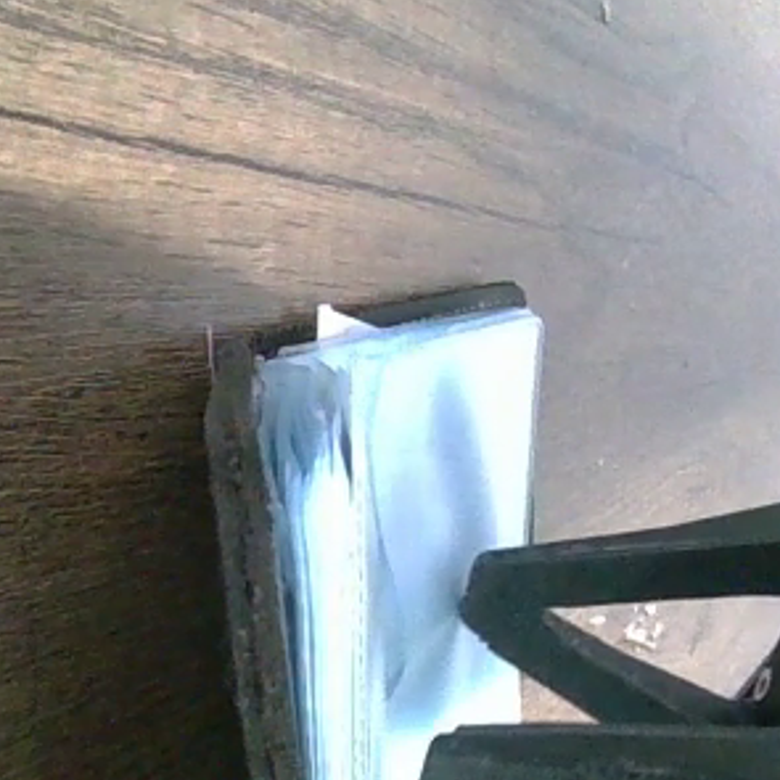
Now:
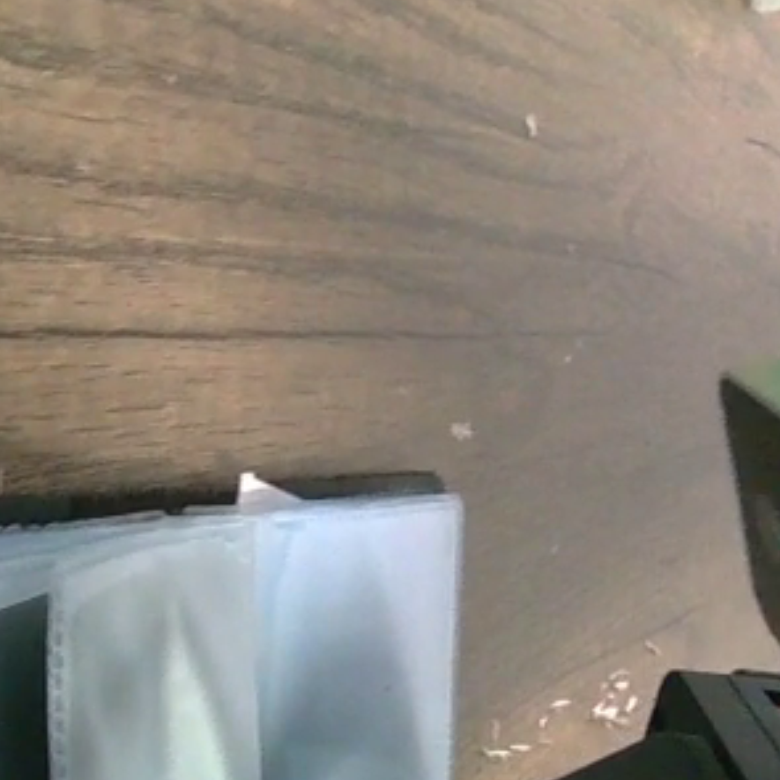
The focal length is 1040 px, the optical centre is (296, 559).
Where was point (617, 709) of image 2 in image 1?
[646, 633]
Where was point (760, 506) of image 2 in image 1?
moved
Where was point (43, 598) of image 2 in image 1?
moved
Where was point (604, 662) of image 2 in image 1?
hidden
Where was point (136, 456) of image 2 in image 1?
[233, 294]
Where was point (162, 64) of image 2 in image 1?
out of view
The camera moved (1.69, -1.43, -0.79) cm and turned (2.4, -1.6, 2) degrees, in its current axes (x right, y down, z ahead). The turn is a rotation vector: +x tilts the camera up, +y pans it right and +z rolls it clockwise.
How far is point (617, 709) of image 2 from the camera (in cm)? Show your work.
In image 1: (646, 633)
Lens distortion: small
Corrected for the turn = (646, 633) rotated by (-2.4, 1.6, -2) degrees = (683, 665)
Disparity in x = 683 - 617 = 66 px
Pixels from centre = 683 - 296 = 387 px
Depth = (focal length × move right - pixels from centre × move ahead) / disparity = (1040 × 1.69 - 387 × (-0.79)) / 66 = (1757.6 - (-305.73)) / 66 = 2063.33 / 66 = 31.3 cm
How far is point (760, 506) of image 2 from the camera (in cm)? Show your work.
In image 1: it moved, so can't triangulate
Depth ≈ 13.8 cm
